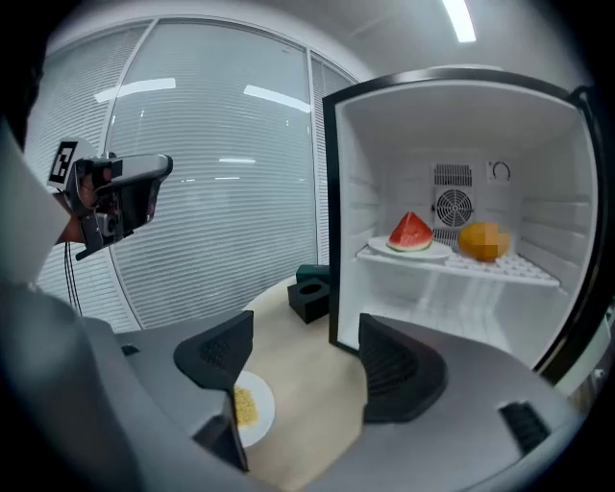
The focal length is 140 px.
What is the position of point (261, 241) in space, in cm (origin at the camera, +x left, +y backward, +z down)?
(24.8, -75.9, -1.9)

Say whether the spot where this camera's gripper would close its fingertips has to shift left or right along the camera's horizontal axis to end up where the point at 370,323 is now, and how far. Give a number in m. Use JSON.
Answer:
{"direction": "right", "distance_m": 0.043}

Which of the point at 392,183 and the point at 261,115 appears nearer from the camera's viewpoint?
the point at 392,183

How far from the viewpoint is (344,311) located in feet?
0.815

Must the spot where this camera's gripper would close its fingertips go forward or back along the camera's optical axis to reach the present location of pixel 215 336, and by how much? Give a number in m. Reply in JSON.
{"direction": "back", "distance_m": 0.054}

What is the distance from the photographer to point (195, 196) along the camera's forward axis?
1.738ft

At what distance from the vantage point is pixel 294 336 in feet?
1.119

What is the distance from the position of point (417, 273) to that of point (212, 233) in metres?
0.793

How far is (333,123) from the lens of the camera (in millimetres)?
171

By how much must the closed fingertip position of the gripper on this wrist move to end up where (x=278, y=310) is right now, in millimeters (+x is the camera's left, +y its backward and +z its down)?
(90, -340, 162)

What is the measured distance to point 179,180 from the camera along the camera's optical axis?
1.547ft

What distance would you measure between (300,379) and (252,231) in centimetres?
65.7

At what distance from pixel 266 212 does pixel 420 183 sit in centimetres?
67.6

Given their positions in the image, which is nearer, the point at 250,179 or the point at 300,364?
the point at 300,364

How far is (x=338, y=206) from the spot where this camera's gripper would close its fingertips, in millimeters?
155

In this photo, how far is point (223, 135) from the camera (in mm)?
537

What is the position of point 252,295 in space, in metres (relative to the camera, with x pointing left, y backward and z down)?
(0.316, -0.770, 0.286)

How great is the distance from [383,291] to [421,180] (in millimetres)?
313

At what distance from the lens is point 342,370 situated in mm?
239

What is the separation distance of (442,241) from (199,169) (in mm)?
902

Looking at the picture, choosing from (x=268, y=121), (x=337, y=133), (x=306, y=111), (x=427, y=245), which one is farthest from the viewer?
(x=306, y=111)

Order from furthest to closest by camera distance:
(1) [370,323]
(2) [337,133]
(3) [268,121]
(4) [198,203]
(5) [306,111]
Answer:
(5) [306,111]
(3) [268,121]
(4) [198,203]
(2) [337,133]
(1) [370,323]

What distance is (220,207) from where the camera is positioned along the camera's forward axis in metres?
0.607

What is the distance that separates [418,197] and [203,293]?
915 millimetres

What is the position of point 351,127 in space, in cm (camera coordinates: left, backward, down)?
(-6.6, -18.1, -18.1)

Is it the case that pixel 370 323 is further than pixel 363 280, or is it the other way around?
pixel 363 280

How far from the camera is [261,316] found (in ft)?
1.374
